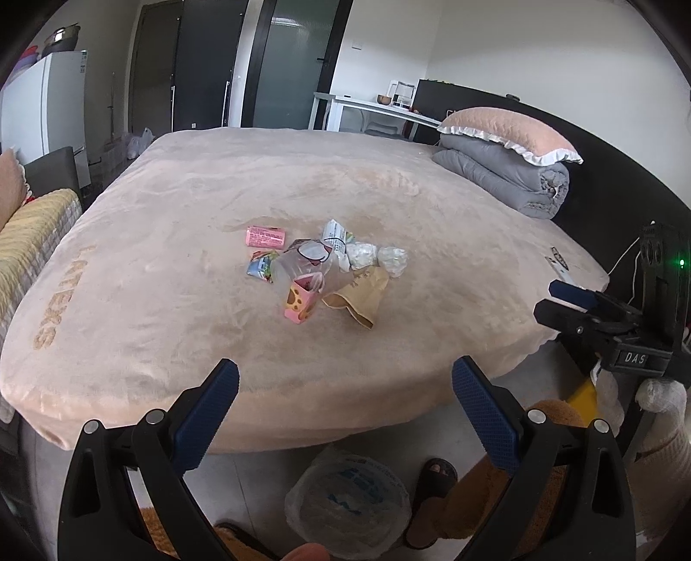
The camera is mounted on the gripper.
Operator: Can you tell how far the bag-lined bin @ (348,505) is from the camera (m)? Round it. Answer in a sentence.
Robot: The distance between the lens and the bag-lined bin @ (348,505) is 0.49 metres.
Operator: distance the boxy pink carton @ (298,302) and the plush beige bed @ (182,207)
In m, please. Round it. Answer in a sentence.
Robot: Between the boxy pink carton @ (298,302) and the plush beige bed @ (182,207), the distance is 0.40 metres.
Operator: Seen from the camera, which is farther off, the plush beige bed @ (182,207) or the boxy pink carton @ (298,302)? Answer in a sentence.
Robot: In this photo, of the plush beige bed @ (182,207) and the boxy pink carton @ (298,302), the more distant one is the plush beige bed.
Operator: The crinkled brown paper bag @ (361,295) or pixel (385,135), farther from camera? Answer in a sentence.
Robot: Of the crinkled brown paper bag @ (361,295) and pixel (385,135), the more remote from the camera is pixel (385,135).
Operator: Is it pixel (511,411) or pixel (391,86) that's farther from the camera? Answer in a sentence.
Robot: Between pixel (391,86) and pixel (511,411), the one that lies farther from the camera is pixel (391,86).
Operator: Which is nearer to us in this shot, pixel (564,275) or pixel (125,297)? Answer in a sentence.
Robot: Between pixel (125,297) and pixel (564,275), the nearer to the camera turns out to be pixel (125,297).
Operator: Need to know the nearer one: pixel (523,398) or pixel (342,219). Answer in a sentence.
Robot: Of the two, pixel (523,398) and pixel (342,219), the one nearest the camera is pixel (342,219).
